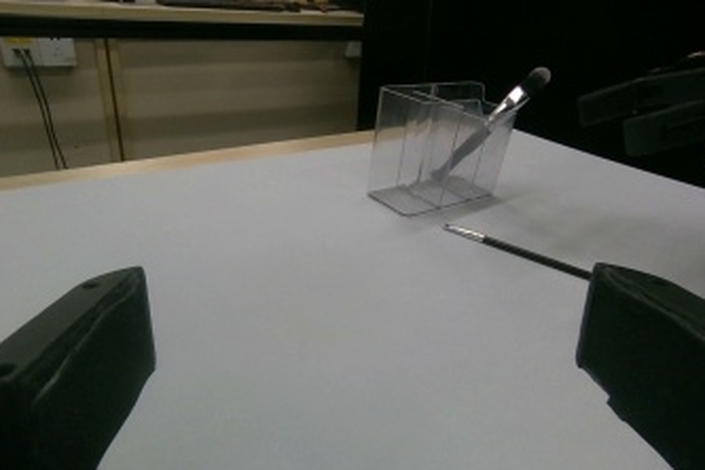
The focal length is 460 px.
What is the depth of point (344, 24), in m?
1.325
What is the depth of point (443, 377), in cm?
23.6
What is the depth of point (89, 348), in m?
0.070
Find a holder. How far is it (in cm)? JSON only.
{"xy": [443, 149], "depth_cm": 38.2}
